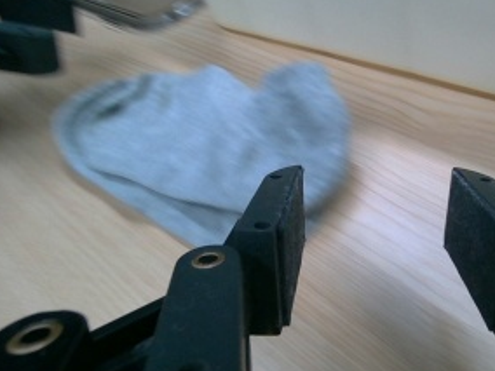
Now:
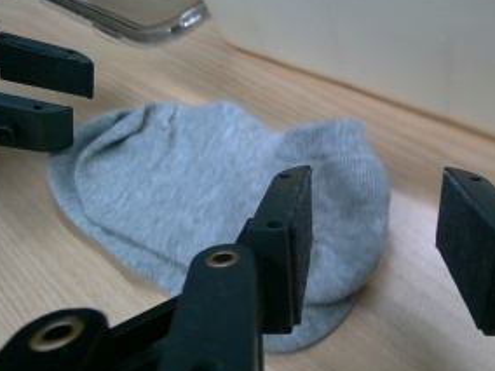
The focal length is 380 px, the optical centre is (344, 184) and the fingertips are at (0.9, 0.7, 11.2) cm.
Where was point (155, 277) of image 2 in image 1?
[148, 210]
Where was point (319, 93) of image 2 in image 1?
[300, 61]
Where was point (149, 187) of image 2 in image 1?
[144, 139]
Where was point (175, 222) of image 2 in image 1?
[166, 163]
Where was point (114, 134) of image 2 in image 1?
[112, 98]
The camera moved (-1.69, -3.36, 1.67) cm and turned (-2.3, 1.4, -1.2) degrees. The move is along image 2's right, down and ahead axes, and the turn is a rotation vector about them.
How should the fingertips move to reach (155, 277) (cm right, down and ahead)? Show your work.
Same point in image 1: (148, 210)
Lens distortion: small
Corrected for the turn = (148, 210) rotated by (2.3, -1.4, 1.2) degrees = (136, 191)
Shift in y = 191 - 277 = -86 px
Pixels from centre = 191 - 184 = 7 px
Depth = (focal length · move down - pixels from centre · move ahead) / shift = (380 · (-3.36) - 7 · 1.67) / (-86) = (-1276.8 - 11.69) / (-86) = -1288.49 / (-86) = 15.0 cm
Right of the camera = (x - centre x) · depth / focal length = (155 - 344) · 15.0 / 380 = -7.5 cm
Down from the camera = (y - centre y) · depth / focal length = (277 - 184) · 15.0 / 380 = 3.7 cm
Offset = (right, down, depth) - fingertips = (-7.5, 3.7, 15.0) - (0.9, 0.7, 11.2) = (-8.4, 3.0, 3.8) cm
Between the fingers? no
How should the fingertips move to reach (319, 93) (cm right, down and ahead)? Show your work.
Same point in image 1: (300, 61)
Lens distortion: small
Corrected for the turn = (300, 61) rotated by (2.3, -1.4, 1.2) degrees = (293, 42)
Shift in y = 42 - 93 = -51 px
Pixels from centre = 42 - 184 = -142 px
Depth = (focal length · move down - pixels from centre · move ahead) / shift = (380 · (-3.36) - (-142) · 1.67) / (-51) = (-1276.8 - (-237.14)) / (-51) = -1039.66 / (-51) = 20.4 cm
Right of the camera = (x - centre x) · depth / focal length = (319 - 344) · 20.4 / 380 = -1.3 cm
Down from the camera = (y - centre y) · depth / focal length = (93 - 184) · 20.4 / 380 = -4.9 cm
Offset = (right, down, depth) - fingertips = (-1.3, -4.9, 20.4) - (0.9, 0.7, 11.2) = (-2.2, -5.6, 9.2) cm
Between the fingers? no
